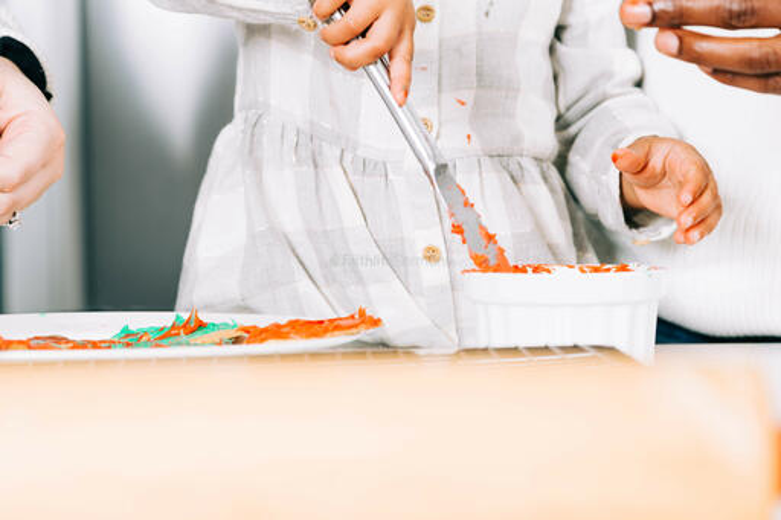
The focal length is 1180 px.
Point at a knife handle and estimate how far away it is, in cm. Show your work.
Position in the image: (403, 113)
Edge pixels: (337, 9), (433, 180)
Span in pixels = √((433 − 337)² + (180 − 9)²) = 196 px
Real span ≈ 10.0 cm
Depth = focal length × real span ÷ span in pixels = 1180 × 10.0 ÷ 196 = 60.2 cm
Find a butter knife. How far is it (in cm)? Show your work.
Position in the image: (429, 157)
Edge pixels: (337, 11), (493, 264)
Span in pixels = √((493 − 337)² + (264 − 11)²) = 297 px
Real span ≈ 15.1 cm
Depth = focal length × real span ÷ span in pixels = 1180 × 15.1 ÷ 297 = 60.0 cm
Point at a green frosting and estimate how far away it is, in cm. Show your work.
Position in the image: (162, 330)
Edge pixels: (112, 339), (237, 327)
Span in pixels = √((237 − 112)² + (339 − 327)²) = 126 px
Real span ≈ 6.0 cm
Depth = focal length × real span ÷ span in pixels = 1180 × 6.0 ÷ 126 = 56.2 cm
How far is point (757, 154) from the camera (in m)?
0.875
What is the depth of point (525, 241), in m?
0.893
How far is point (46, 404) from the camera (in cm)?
33.5
